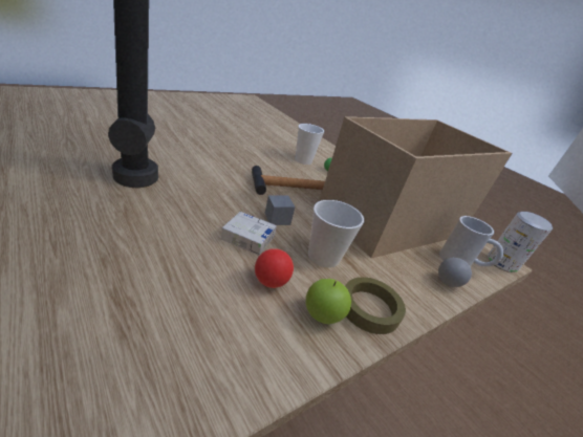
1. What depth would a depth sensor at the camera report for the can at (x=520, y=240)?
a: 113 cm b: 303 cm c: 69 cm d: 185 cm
c
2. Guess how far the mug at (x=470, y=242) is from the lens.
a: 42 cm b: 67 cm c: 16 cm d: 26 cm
b
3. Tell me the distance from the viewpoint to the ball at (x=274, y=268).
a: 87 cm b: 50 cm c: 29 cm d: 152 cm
b
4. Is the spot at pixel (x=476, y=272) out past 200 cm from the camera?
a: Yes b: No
b
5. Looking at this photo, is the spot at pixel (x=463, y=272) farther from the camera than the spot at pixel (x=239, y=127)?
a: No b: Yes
a
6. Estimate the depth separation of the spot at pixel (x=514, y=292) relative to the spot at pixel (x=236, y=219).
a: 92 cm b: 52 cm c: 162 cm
c
